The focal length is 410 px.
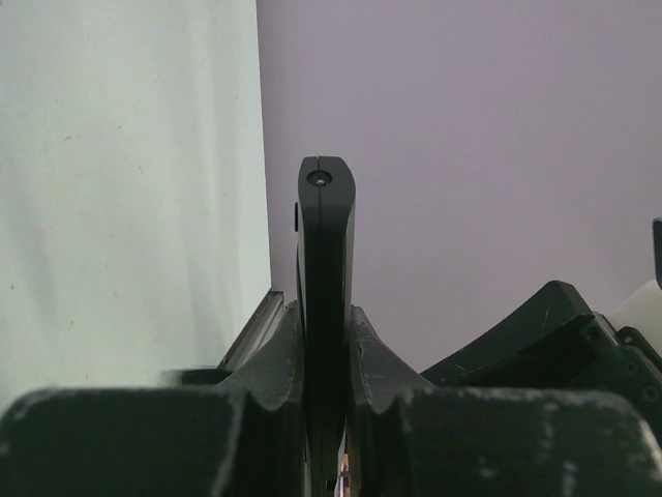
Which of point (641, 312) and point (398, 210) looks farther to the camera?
point (398, 210)

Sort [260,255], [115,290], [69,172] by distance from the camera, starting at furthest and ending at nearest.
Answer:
[260,255]
[115,290]
[69,172]

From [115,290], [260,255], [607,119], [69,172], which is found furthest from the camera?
[607,119]

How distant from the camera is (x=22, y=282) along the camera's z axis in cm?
18.5

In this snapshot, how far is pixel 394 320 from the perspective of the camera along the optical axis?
0.800 metres

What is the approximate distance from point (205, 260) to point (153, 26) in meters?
0.208

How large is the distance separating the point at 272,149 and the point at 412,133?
251 millimetres

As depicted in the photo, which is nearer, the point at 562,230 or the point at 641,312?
the point at 641,312

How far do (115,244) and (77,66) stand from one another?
10.4 cm

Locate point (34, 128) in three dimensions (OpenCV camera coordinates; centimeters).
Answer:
(-14.4, -5.9, 19.2)

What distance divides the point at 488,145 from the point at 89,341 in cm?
67.7

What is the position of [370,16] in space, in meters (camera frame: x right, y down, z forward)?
(0.060, -0.393, 0.669)

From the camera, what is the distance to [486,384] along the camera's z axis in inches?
7.14

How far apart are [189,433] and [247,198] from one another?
53.7 cm

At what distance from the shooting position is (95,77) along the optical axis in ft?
0.775

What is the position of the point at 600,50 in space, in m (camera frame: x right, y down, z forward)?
(0.442, -0.335, 0.665)

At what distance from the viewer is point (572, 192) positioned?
0.724 metres

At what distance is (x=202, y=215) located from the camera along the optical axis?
0.401m

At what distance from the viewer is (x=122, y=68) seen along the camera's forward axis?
0.865 feet

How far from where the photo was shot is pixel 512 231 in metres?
0.746

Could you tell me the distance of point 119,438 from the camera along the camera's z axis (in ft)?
0.135

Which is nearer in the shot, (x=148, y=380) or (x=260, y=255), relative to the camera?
(x=148, y=380)
